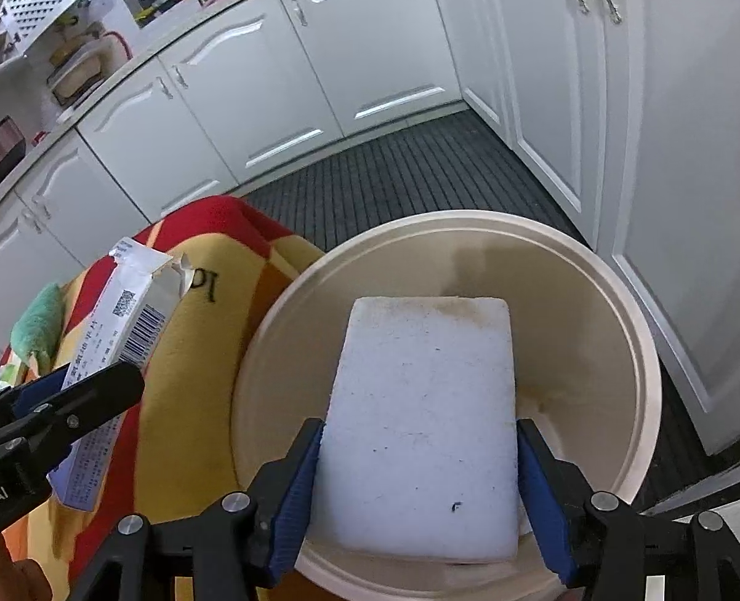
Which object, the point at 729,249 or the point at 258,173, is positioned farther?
the point at 258,173

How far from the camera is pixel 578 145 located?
1.891ft

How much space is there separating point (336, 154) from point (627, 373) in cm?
140.5

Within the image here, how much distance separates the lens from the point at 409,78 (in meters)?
1.207

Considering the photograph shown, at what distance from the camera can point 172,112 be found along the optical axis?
1.151 m

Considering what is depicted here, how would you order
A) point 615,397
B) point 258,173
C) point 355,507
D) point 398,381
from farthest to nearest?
1. point 258,173
2. point 615,397
3. point 398,381
4. point 355,507

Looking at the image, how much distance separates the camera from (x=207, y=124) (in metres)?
1.228

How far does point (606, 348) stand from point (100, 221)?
5.179 feet

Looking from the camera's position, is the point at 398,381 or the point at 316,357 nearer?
the point at 398,381

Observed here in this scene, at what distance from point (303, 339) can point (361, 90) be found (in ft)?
4.013

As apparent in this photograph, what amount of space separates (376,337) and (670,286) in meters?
0.533

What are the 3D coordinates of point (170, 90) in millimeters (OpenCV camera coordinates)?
(-739, -767, 1086)

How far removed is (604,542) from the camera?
0.052 metres

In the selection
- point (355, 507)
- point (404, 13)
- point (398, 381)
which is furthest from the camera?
point (404, 13)

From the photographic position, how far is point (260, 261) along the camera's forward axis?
297 mm

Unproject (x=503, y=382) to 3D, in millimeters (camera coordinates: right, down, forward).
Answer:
(39, 24, 105)

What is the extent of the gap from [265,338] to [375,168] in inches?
43.01

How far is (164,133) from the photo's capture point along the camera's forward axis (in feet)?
3.965

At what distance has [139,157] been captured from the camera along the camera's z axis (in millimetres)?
1249

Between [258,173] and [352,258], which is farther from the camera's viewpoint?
[258,173]

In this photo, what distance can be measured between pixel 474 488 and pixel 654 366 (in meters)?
0.140

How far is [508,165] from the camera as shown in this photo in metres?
1.011

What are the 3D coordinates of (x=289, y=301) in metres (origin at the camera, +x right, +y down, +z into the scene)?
(-0.062, 0.000, 0.285)
